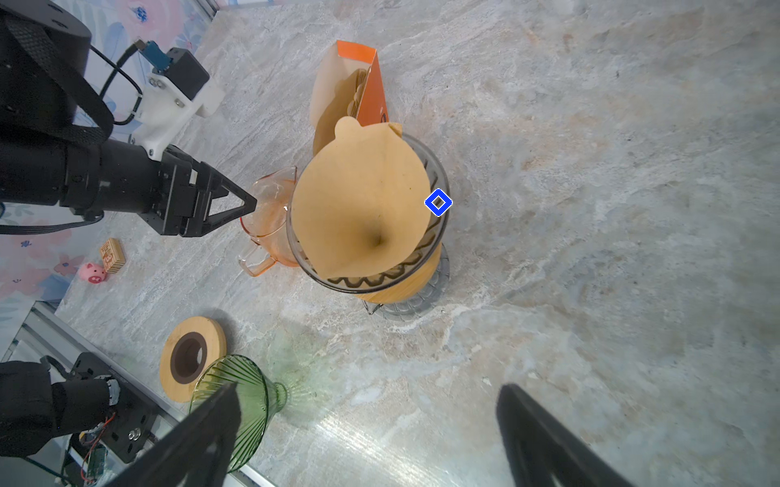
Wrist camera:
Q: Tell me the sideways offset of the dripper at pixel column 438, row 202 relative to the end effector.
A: 4.4 centimeters to the right
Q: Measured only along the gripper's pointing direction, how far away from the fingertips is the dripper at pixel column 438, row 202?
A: around 9.8 centimeters
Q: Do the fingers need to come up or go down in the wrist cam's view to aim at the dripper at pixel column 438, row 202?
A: up
